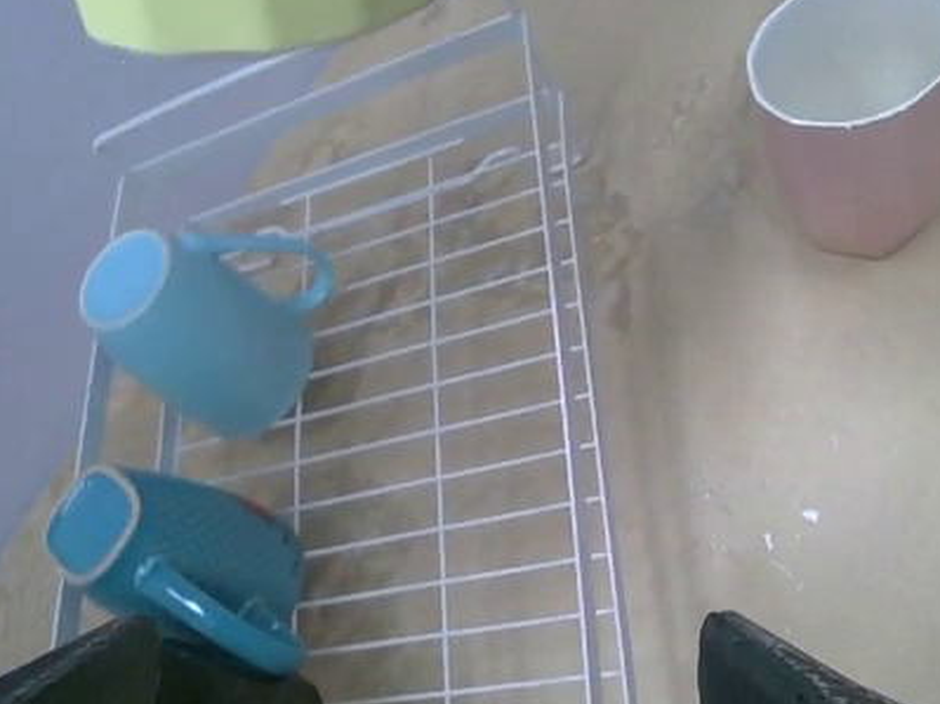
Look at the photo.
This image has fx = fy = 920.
**Does a leftward nudge carry the mug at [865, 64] toward the centre or away from the centre of the image?
1) away from the centre 2) toward the centre**
2)

**If the mug must leave the photo by the nearest side, which way does it travel, left or right?
1) left 2) right**
2)

